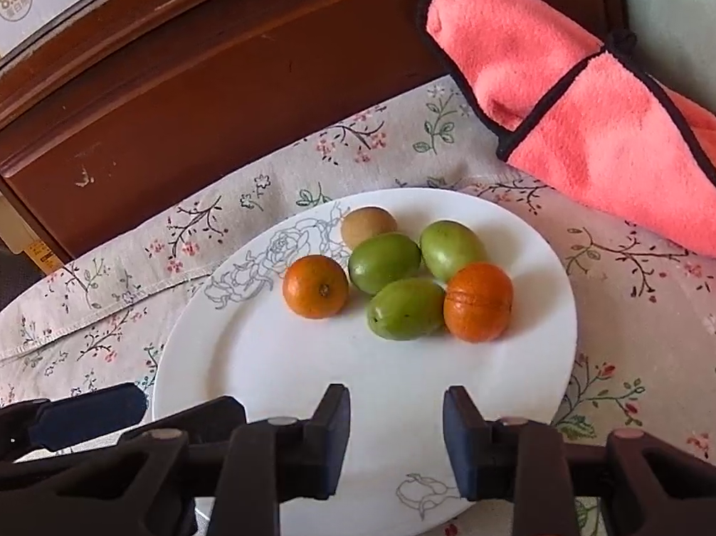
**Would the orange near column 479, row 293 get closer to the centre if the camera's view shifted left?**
No

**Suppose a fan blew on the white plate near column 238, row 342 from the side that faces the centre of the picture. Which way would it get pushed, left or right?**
Left

